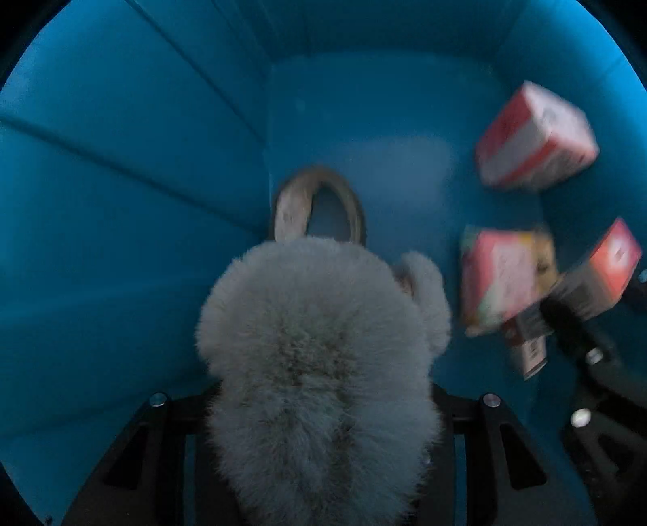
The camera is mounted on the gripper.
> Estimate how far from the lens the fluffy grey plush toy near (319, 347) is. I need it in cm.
It's 7.0 cm away.
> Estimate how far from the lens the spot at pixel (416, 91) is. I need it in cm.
Maybe 20.2 cm.
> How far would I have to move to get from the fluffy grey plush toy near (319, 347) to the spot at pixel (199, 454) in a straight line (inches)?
It comes to 2.0 in.
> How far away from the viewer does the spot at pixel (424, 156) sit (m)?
I'd say 0.203 m.
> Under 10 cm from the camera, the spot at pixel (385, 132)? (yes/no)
no
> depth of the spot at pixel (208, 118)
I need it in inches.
It's about 5.3 in away.
